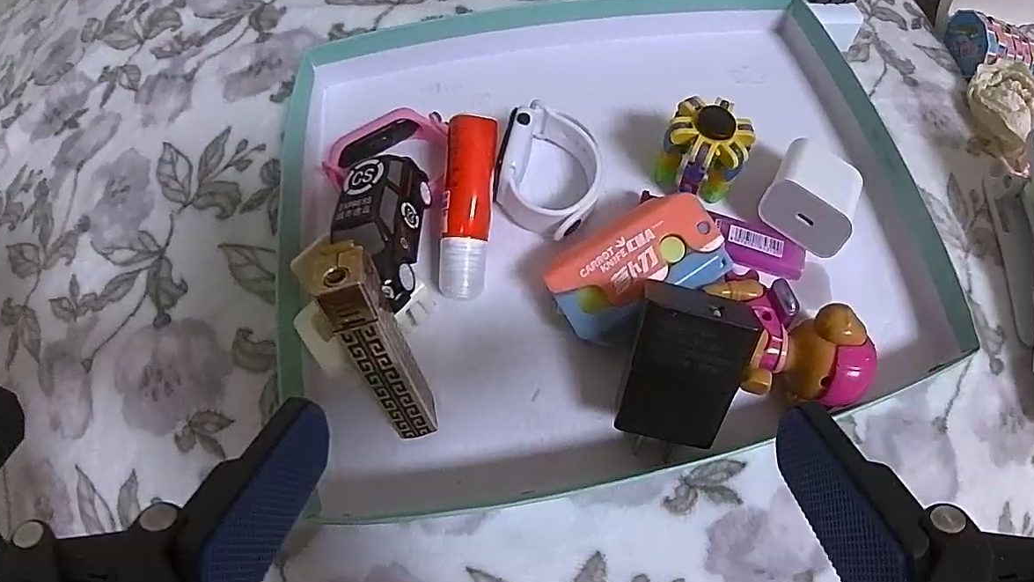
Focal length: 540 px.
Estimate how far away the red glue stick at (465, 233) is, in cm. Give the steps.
Actual size ≈ 7.7 cm
Opposite edges: (461, 299), (474, 114)
Size in the image = √((474 − 461)² + (299 − 114)²) = 185 px
Depth = focal length × actual size / size in the image = 540 × 7.7 / 185 = 22.5 cm
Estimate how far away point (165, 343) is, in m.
0.22
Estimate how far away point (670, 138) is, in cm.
22.8
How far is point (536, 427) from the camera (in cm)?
20.6
